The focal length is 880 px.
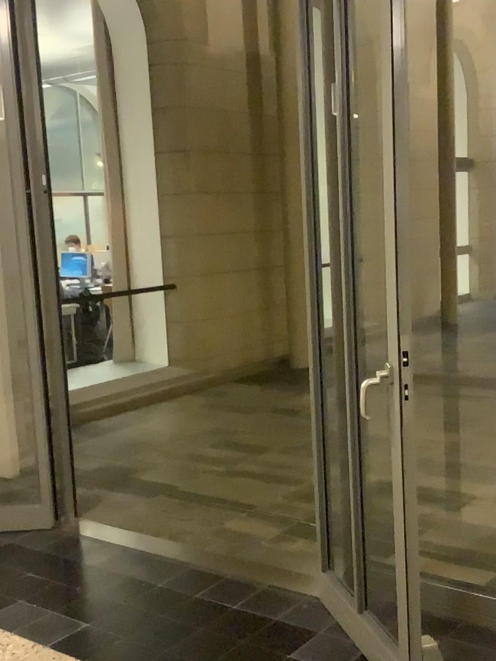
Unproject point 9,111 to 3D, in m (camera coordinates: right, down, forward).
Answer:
(-1.13, -1.04, 4.19)

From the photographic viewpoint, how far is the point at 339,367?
326 centimetres

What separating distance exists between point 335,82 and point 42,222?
1.74 m

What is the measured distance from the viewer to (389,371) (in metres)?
2.57

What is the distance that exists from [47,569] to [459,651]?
184cm

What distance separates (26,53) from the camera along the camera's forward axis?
4.16 meters

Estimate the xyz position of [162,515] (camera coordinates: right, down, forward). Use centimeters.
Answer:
(-44, 94, 448)

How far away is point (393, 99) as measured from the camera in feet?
7.95

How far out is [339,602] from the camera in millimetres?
3288

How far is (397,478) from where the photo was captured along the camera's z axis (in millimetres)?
2607

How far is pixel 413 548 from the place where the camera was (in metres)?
2.69

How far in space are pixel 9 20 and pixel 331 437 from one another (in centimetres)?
246

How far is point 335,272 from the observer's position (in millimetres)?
3194

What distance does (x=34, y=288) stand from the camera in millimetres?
4301

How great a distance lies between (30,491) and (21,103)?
6.44ft

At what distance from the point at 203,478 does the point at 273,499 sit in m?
0.53

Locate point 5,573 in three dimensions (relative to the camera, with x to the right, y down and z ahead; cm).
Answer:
(-106, 106, 386)
